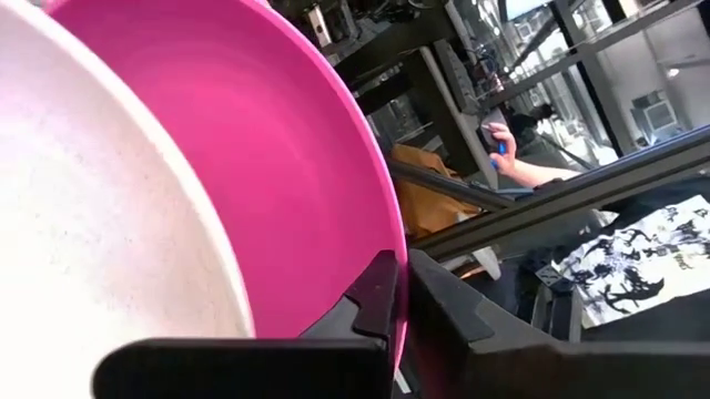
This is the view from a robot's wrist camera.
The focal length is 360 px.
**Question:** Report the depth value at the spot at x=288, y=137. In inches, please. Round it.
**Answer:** Around 5 inches

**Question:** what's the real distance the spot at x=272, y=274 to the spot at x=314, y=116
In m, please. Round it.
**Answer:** Around 0.06 metres

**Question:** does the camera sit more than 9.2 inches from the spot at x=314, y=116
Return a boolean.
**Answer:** False

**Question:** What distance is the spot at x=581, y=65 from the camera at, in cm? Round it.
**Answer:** Around 254 centimetres

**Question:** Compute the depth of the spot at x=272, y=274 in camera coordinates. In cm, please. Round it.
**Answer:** Around 14 centimetres

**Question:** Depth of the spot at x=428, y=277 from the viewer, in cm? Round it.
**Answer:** Around 8 centimetres

